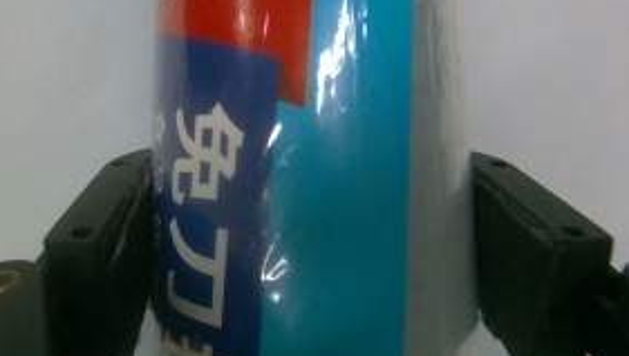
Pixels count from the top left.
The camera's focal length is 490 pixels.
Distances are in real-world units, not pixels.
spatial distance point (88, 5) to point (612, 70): 151 mm
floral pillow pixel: floral pillow not visible
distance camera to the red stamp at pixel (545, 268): not in view
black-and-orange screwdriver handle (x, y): no black-and-orange screwdriver handle in view
